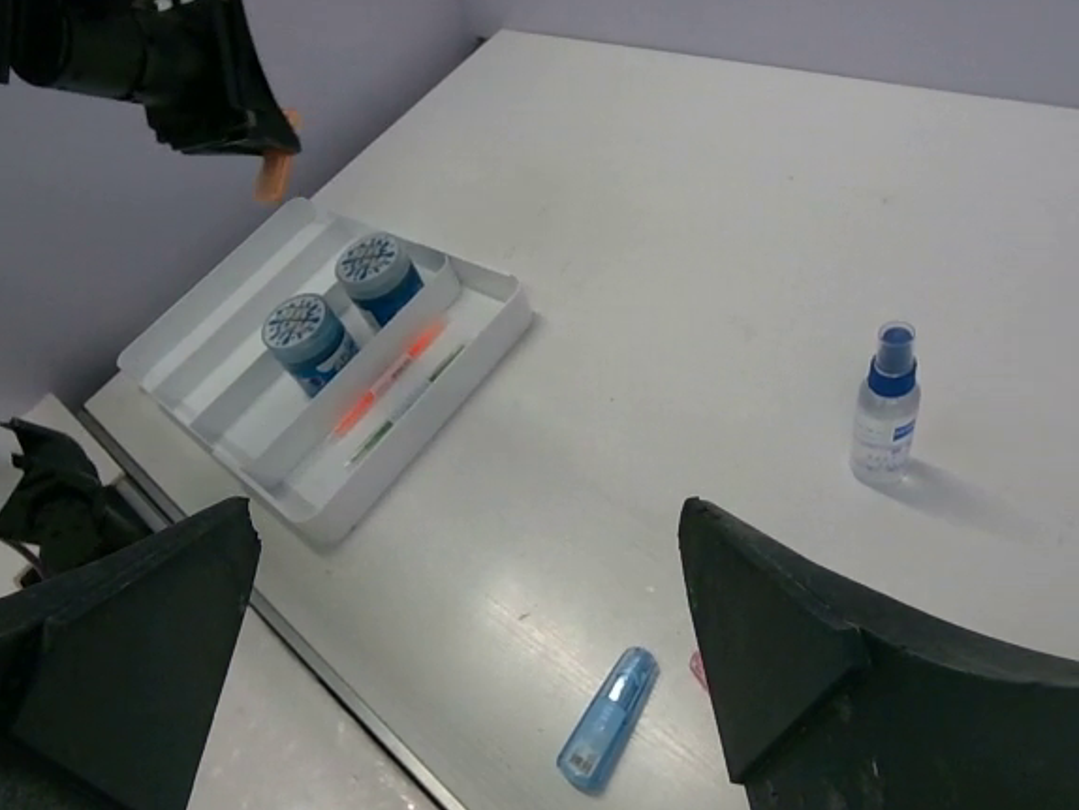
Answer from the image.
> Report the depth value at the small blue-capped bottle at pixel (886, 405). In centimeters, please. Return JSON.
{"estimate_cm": 39.6}
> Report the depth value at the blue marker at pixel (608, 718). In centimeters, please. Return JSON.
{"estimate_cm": 41.9}
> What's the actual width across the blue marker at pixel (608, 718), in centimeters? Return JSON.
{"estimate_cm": 2.9}
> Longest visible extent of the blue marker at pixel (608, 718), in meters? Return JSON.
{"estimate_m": 0.086}
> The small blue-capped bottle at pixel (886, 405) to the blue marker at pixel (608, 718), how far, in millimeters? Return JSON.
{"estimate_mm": 232}
